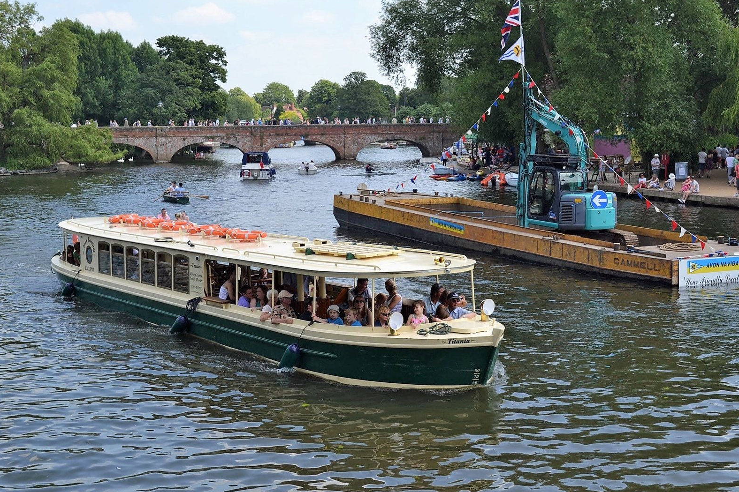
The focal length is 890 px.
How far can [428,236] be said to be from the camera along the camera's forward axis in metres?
35.8

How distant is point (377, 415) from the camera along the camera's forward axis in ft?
51.3

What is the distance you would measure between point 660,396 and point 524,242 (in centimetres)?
1450

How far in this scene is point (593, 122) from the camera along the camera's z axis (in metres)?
49.3

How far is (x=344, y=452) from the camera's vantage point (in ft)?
46.5

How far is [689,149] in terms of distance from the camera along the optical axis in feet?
169

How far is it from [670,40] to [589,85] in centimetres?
497

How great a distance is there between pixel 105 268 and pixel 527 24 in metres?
40.1

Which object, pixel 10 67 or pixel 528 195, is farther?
pixel 10 67

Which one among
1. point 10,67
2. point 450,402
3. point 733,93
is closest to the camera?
point 450,402

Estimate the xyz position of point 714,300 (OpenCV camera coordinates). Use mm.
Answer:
(9387, 1473, 24173)

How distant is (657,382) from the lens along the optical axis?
57.1 ft

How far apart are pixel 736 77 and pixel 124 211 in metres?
32.7

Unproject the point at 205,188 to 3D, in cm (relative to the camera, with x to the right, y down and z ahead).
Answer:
(-1187, -418, 6494)

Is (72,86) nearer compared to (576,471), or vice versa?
(576,471)

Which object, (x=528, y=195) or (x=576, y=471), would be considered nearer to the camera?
(x=576, y=471)

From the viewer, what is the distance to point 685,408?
15.9 meters

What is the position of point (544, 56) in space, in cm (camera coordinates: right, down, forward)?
(1180, -1272, 6026)

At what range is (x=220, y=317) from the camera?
1944 cm

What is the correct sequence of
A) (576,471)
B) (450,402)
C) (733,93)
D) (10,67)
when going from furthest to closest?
(10,67) → (733,93) → (450,402) → (576,471)

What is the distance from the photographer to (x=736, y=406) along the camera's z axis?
52.3 ft

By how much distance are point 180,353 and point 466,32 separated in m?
46.8

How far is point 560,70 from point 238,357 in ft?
127
